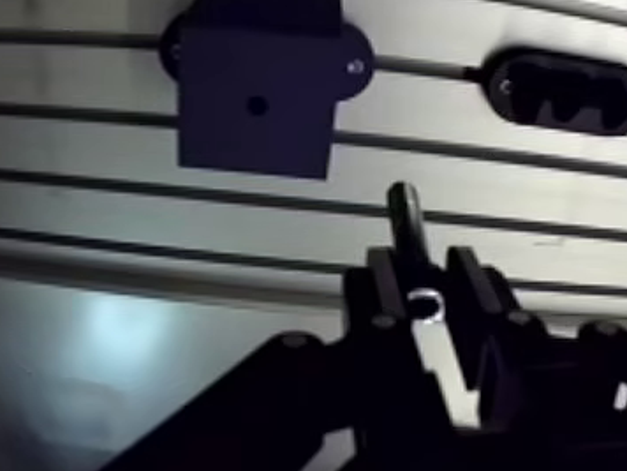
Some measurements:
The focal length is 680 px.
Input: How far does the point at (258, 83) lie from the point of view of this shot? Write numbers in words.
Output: Thirty centimetres
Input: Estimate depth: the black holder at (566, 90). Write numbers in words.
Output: Thirty-five centimetres
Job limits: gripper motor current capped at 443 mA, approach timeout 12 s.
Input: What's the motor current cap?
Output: The gripper motor current is capped at 443 mA.
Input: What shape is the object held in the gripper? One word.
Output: Cylindrical
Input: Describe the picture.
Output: A dark robotic gripper holds a small rod-like object in front of a light grooved panel with dark fixtures mounted on it.
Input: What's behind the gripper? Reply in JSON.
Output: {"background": "light panel with dark parallel grooves"}
